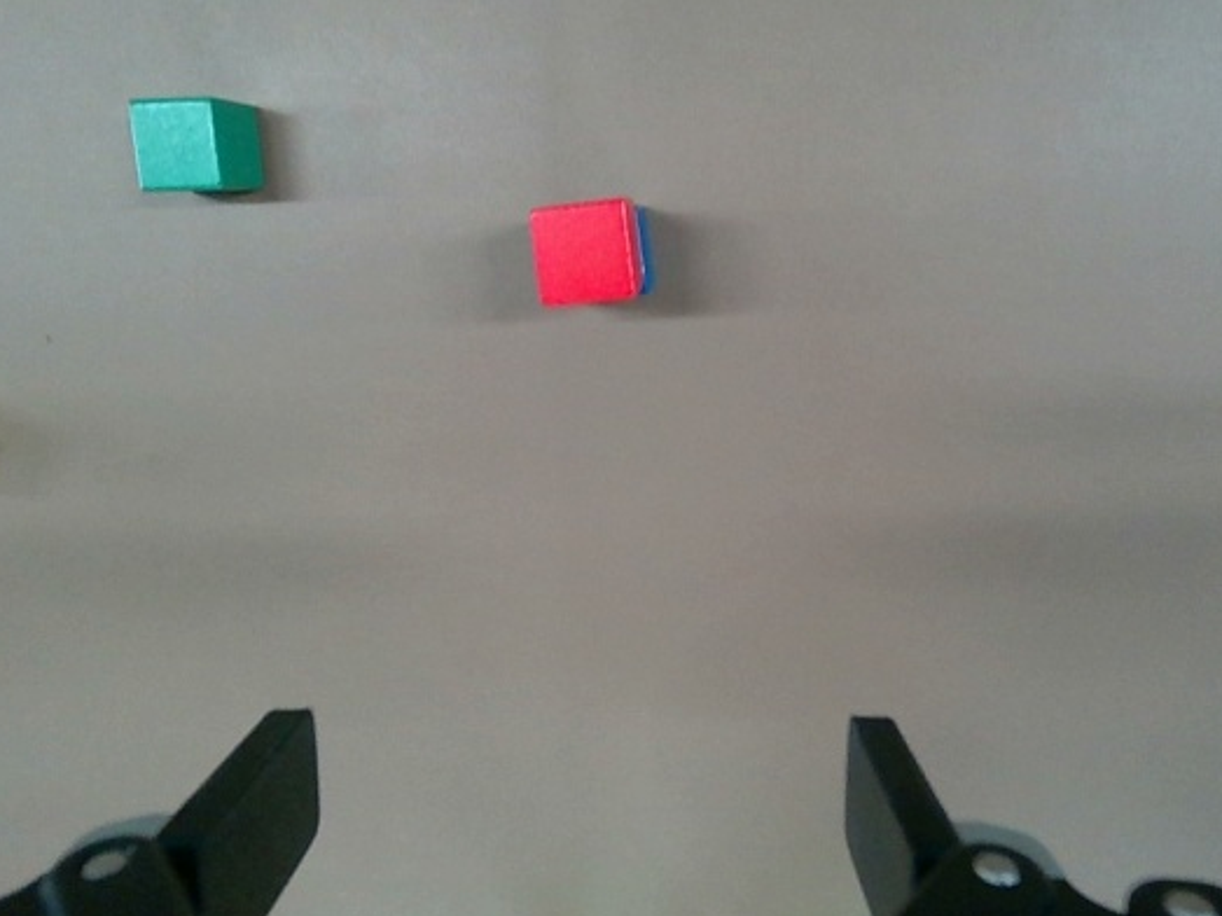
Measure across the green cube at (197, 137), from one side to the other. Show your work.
Real size ~ 5.1 cm
Opposite edges: (197, 96), (197, 190)
Size in pixels = 190 - 96 = 94 px
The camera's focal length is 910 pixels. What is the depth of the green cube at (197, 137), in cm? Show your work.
Distance from the camera = focal length * real size / size in pixels = 910 * 5.1 / 94 = 49.4 cm
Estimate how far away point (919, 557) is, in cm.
57.1
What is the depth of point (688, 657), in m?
0.599
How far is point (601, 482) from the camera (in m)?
0.577
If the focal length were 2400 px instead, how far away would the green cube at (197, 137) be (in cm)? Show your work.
Distance from the camera = focal length * real size / size in pixels = 2400 * 5.1 / 94 = 130.2 cm
